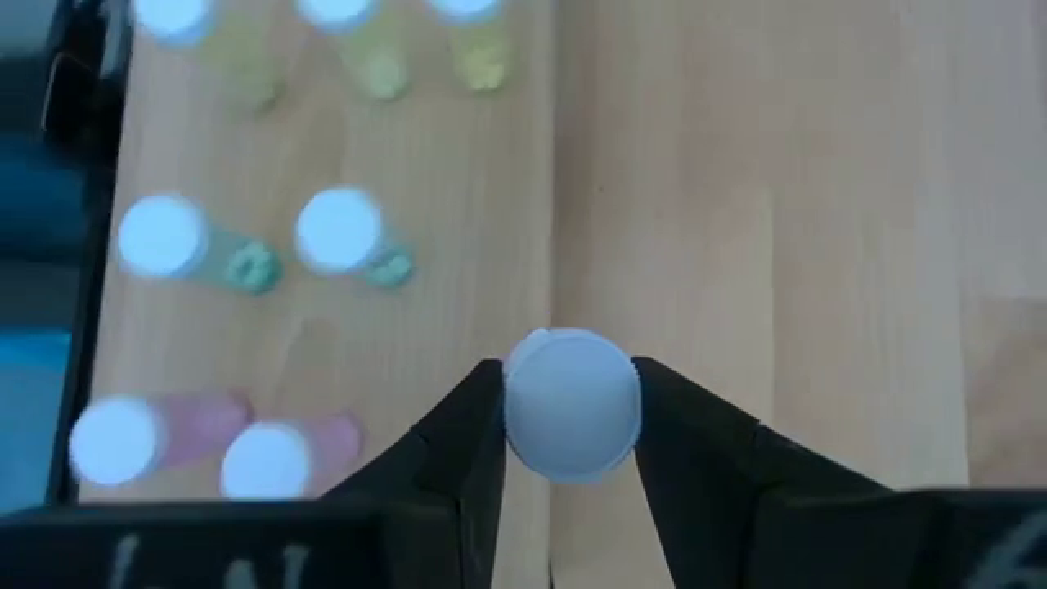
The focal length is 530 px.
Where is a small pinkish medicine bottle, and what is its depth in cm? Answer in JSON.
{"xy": [139, 436], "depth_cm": 16.1}
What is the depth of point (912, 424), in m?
0.258
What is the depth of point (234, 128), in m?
0.239
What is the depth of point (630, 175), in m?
0.278
